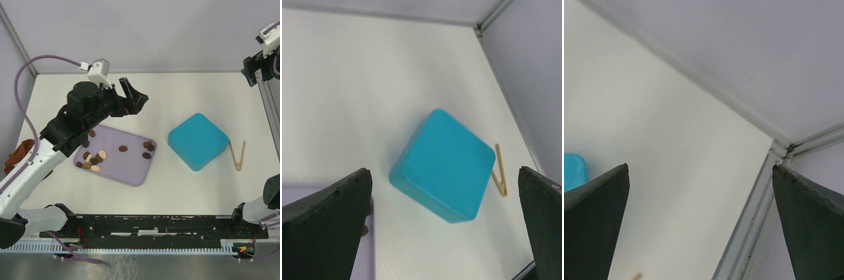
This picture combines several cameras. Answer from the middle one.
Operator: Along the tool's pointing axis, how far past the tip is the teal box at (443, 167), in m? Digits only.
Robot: 0.197
